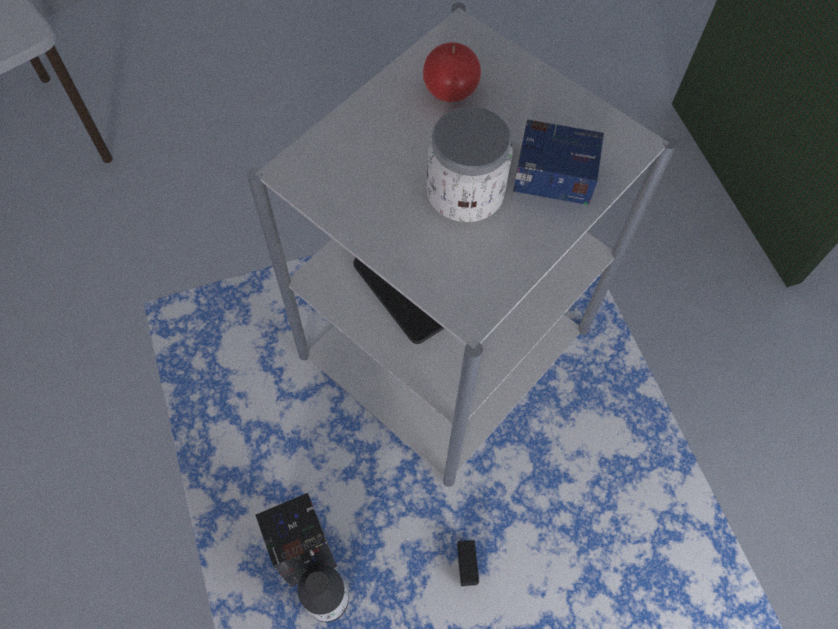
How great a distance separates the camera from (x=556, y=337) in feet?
4.46

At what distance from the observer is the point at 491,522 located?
1220 mm

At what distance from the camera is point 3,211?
219.5 centimetres

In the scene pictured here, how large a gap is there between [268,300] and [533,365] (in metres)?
0.47

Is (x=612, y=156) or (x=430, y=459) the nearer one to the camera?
(x=612, y=156)

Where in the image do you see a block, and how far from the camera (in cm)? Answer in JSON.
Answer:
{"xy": [467, 563], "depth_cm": 115.9}

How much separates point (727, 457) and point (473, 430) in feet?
3.03

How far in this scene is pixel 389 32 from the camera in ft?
8.28

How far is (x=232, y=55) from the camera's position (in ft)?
8.10

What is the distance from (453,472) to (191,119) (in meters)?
1.60

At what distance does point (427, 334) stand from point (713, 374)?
1.20m

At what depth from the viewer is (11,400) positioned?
1949 mm

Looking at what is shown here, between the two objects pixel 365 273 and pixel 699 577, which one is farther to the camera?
pixel 699 577

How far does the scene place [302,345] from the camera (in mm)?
1284

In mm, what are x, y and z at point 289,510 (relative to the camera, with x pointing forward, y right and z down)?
(1042, -169, 256)

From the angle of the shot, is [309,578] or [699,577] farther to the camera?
[699,577]

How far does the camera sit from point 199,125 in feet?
7.68

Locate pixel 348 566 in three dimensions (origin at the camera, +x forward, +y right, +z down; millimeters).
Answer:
(1188, -105, 374)
